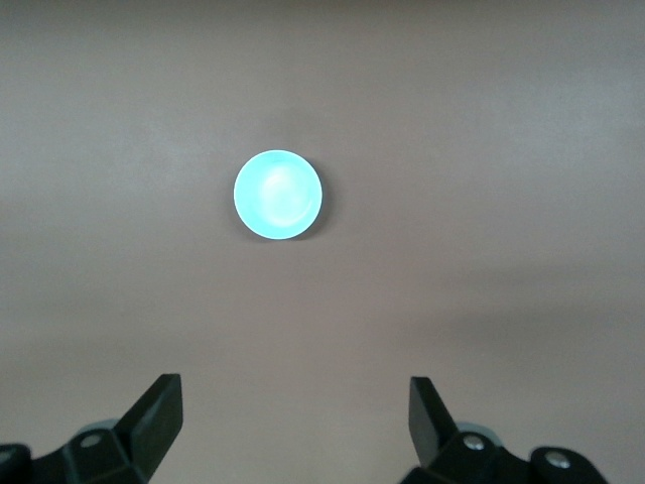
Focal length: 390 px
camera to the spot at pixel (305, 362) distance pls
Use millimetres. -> 600 millimetres
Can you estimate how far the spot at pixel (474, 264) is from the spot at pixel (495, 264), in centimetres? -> 3.1 centimetres
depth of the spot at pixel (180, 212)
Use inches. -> 22.8 inches
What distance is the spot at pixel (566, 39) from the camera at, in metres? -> 0.527 metres
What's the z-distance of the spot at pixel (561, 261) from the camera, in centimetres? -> 56.4 centimetres
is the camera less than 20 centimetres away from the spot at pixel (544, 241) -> No
